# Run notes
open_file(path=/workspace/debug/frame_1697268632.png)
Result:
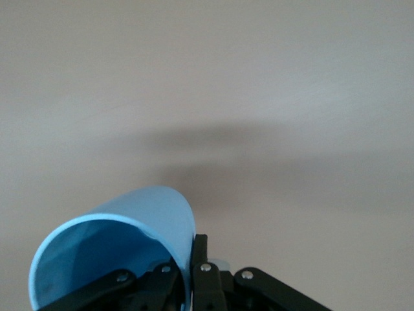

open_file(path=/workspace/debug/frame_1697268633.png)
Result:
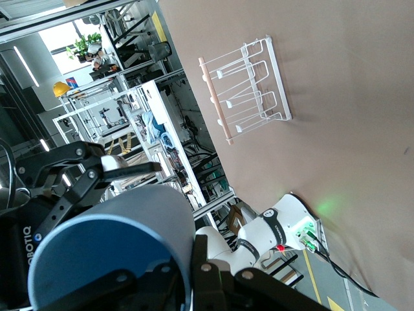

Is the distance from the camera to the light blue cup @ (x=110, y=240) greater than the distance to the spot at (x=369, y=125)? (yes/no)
No

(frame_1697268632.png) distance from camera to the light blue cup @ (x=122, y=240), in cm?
The light blue cup @ (x=122, y=240) sits about 19.1cm away.

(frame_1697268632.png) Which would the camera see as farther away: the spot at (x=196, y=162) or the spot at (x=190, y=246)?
My answer is the spot at (x=196, y=162).

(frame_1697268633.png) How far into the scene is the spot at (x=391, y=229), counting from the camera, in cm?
Its depth is about 56.3cm.

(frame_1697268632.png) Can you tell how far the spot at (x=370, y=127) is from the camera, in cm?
About 30.4cm from the camera.

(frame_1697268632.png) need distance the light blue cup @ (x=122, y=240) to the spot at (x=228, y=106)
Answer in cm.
approx 21.6cm

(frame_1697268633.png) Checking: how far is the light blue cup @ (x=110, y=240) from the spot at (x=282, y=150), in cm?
It's about 73.0cm.

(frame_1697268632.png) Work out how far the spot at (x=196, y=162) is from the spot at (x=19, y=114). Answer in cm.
30.9cm

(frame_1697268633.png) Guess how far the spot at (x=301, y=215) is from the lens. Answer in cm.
The camera is 83.5cm from the spot at (x=301, y=215).

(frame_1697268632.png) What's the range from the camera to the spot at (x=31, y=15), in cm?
Around 37.8cm.

